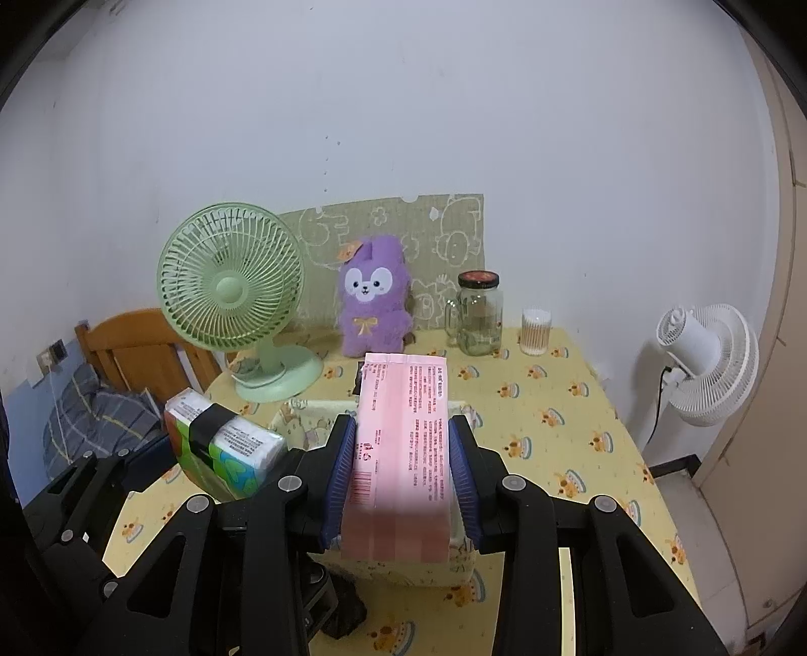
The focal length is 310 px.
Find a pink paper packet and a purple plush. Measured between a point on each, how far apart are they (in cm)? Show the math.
Pink paper packet: pixel (396, 515), depth ≈ 9.9 cm
Purple plush: pixel (373, 281), depth ≈ 54.6 cm
Gap across the image ≈ 18.1 cm
Depth gap = 54.6 - 9.9 = 44.7 cm
Total distance = sqrt(gap across the image^2 + depth gap^2) = sqrt(18.1^2 + 44.7^2) = 48.2 cm
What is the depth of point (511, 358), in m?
0.54
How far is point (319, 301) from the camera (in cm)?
66.3
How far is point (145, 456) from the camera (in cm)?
10.5
